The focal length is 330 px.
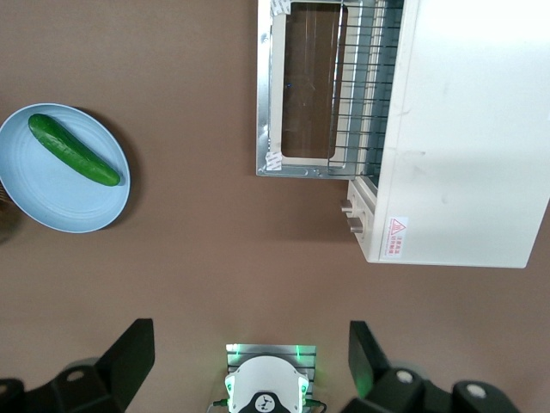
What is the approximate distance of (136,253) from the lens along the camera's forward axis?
641 mm

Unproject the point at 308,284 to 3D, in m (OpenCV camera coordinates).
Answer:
(0.060, 0.156, 0.666)

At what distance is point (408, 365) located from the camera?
2.432 feet

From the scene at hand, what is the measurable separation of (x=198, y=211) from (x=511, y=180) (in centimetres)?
47.9

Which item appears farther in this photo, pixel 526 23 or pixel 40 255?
pixel 40 255

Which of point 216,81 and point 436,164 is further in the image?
point 216,81

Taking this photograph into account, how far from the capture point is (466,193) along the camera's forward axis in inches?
14.93

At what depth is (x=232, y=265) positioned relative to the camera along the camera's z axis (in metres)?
0.651

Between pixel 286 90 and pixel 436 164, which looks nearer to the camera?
pixel 436 164

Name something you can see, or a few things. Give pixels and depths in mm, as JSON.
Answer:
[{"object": "flat door", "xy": [264, 95], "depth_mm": 507}, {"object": "plate", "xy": [33, 194], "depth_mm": 583}, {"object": "oven", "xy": [464, 129], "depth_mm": 353}]

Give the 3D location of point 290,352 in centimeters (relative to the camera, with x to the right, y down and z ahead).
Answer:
(2.7, 32.1, 72.9)

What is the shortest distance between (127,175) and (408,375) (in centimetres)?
57.4

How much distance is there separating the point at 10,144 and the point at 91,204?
15.5 centimetres

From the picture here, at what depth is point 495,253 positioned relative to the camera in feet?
1.336

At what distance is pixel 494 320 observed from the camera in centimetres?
69.8

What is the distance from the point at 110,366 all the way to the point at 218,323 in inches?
24.86

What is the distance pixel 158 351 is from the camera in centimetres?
72.7

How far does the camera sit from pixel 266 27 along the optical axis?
474 mm
